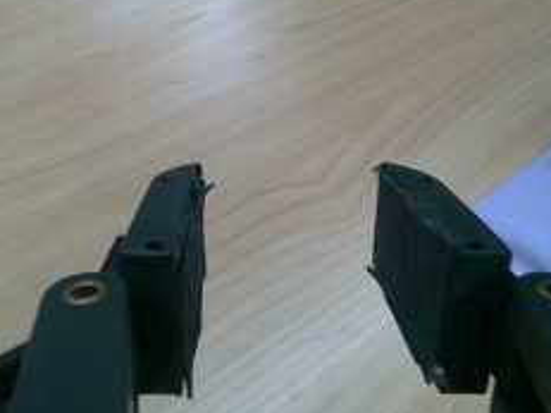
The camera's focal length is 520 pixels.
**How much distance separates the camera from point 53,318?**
Estimated at 2.6 inches.

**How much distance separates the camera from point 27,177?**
Estimated at 10.2 inches.

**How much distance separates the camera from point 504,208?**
Estimated at 10.2 inches.

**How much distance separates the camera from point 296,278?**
Estimated at 9.2 inches.

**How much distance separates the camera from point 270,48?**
Estimated at 12.8 inches.

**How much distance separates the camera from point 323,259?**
Estimated at 9.4 inches.

